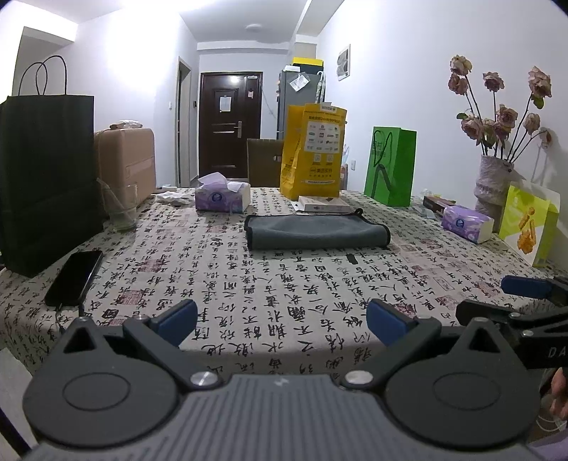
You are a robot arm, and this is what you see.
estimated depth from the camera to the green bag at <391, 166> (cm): 82
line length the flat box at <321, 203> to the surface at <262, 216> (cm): 19
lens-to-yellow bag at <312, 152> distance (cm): 77
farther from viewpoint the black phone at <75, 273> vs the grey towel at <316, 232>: grey towel
